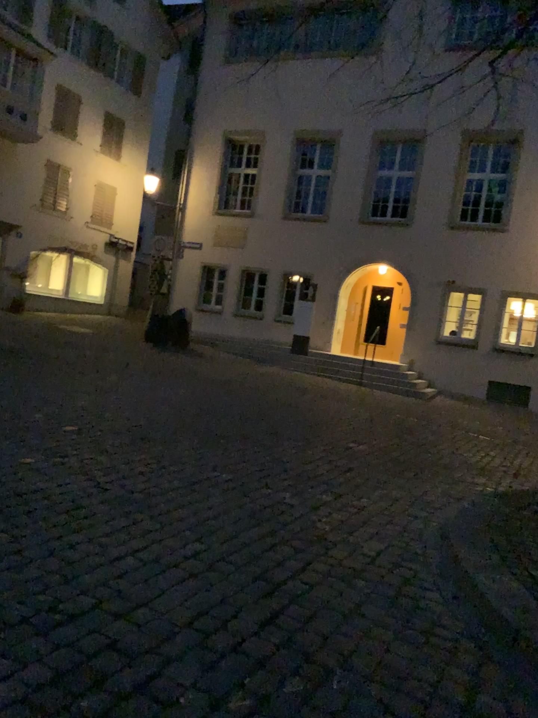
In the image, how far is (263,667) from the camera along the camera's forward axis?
2.27 meters

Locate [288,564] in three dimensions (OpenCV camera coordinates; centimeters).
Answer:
(11, 117, 327)

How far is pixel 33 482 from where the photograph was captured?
3828 mm

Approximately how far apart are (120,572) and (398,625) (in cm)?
132

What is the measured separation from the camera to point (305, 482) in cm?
498

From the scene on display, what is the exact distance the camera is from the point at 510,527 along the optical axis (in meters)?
4.06

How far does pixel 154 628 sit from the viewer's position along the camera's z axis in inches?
94.5

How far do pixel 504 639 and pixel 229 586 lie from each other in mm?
1275

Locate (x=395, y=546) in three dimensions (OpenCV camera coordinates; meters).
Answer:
(0.80, 1.23, 3.75)

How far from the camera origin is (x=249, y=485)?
15.2 ft

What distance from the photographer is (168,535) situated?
336 centimetres

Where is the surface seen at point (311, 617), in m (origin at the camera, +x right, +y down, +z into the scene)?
(0.20, 1.21, 2.70)

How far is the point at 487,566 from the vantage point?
344 cm

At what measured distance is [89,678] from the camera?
6.67ft
